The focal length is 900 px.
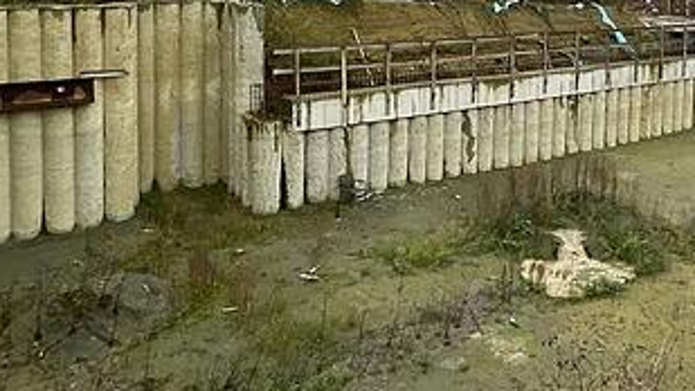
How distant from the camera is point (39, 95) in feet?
51.2

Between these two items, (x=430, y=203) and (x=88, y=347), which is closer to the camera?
(x=88, y=347)

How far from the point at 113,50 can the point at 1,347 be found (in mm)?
6033

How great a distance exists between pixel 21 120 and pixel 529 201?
8.47 m

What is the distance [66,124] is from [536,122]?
9.62m

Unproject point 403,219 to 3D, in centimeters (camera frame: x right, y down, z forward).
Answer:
(105, 41, 1639)

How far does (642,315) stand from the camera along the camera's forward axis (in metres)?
11.7

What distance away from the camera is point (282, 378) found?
422 inches

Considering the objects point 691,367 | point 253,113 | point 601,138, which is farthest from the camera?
point 601,138

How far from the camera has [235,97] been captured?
1731cm

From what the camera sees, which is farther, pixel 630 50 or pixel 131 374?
pixel 630 50

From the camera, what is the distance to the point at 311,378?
10697mm

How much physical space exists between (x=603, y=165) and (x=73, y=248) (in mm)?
10346

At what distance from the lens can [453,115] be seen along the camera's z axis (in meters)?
18.6

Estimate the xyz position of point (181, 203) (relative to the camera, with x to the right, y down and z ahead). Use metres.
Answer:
(-2.87, 0.08, 17.08)

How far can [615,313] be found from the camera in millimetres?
11840

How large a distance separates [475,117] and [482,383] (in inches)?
371

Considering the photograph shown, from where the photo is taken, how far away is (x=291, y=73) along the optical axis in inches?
701

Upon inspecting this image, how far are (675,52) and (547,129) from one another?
601 centimetres

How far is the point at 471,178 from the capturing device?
61.6 feet

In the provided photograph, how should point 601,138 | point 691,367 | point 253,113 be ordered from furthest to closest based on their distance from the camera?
point 601,138 > point 253,113 > point 691,367

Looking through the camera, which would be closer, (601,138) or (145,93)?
(145,93)

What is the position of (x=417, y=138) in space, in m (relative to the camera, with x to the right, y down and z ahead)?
(1.44, -1.16, 18.23)
